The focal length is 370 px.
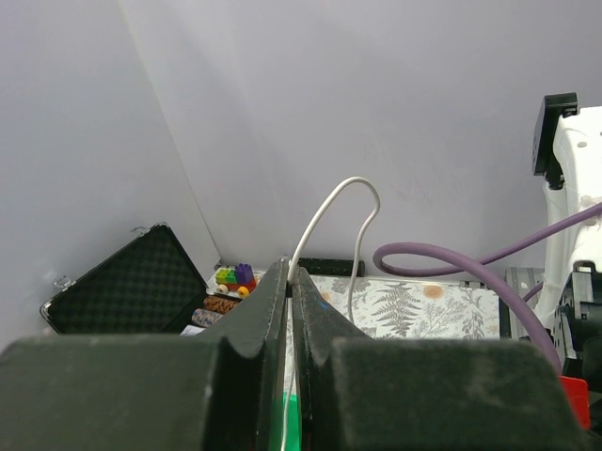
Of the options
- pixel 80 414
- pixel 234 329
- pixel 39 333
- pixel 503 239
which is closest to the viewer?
pixel 80 414

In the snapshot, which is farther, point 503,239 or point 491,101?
point 503,239

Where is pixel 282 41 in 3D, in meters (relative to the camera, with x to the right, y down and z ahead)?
(-0.020, -0.348, 0.681)

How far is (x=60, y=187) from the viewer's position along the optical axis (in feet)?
2.23

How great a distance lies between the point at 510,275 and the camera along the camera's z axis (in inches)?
29.77

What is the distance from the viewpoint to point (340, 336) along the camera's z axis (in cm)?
7.8

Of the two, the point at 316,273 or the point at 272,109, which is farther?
the point at 316,273

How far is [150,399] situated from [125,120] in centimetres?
87.8

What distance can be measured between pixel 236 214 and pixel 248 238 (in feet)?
0.25

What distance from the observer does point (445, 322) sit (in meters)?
0.70

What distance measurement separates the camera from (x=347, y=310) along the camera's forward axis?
0.78 m

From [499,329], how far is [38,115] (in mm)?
901

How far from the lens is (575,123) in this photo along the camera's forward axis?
0.35 metres

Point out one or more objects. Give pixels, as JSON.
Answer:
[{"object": "white cable", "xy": [324, 202]}]

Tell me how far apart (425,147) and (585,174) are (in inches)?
15.50

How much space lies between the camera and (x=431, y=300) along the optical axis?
0.76m

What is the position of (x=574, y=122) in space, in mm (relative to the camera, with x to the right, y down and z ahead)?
(268, -101, 347)

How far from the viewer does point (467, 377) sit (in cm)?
3.1
